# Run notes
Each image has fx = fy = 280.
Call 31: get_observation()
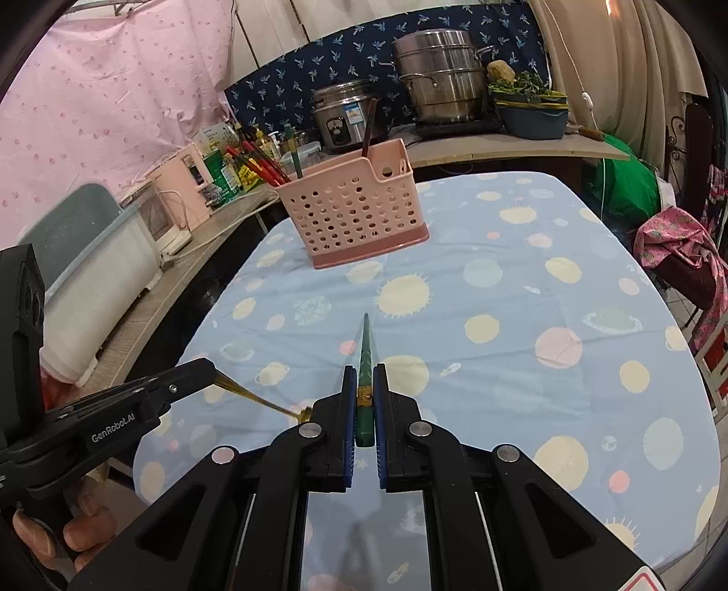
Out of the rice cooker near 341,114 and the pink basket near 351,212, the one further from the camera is the rice cooker.
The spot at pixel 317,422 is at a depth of 8cm.
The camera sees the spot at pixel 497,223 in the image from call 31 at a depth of 38cm.
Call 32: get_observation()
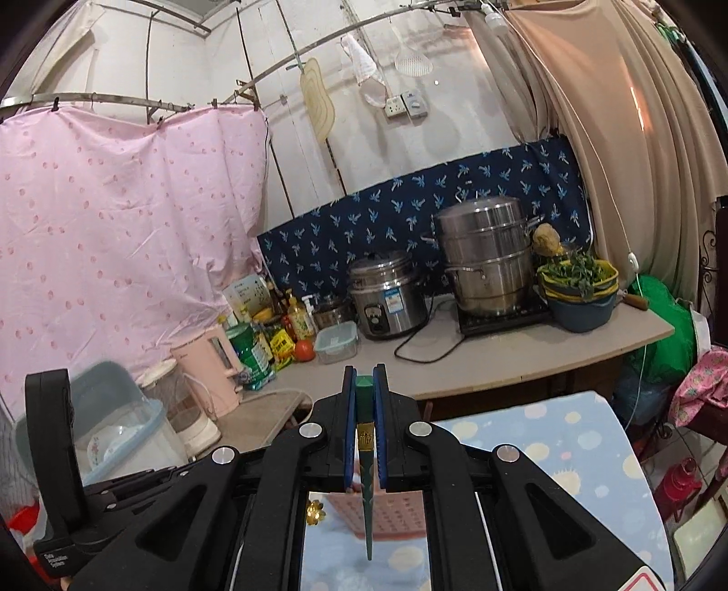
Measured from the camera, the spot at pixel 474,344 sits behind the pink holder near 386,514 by 45cm.
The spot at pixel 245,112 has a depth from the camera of 102cm.
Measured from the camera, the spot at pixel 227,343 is 72cm away.
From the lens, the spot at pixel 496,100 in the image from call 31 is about 59cm away.
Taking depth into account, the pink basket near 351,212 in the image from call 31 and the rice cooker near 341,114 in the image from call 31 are 67cm apart.
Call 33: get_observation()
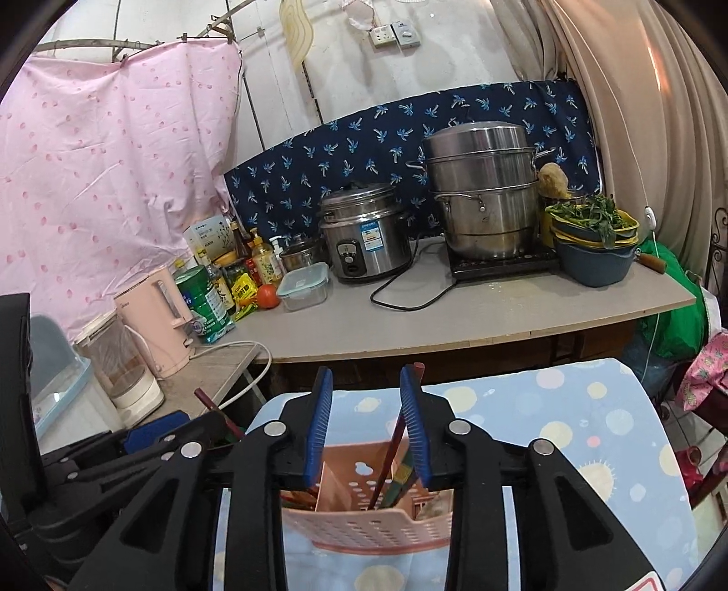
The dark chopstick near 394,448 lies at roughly 20cm from the camera.
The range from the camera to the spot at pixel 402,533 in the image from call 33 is 19cm.
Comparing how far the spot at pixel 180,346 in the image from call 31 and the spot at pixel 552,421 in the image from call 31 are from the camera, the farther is the spot at pixel 180,346 in the image from call 31.
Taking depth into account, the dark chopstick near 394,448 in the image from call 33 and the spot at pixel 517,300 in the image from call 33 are 46cm apart.
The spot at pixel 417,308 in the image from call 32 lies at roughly 95cm from the camera.
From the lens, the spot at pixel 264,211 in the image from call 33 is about 109cm away.
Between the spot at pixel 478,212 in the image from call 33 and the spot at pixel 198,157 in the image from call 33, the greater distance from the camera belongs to the spot at pixel 198,157 in the image from call 33.
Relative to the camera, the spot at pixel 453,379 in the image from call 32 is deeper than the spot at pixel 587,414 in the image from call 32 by 25cm.
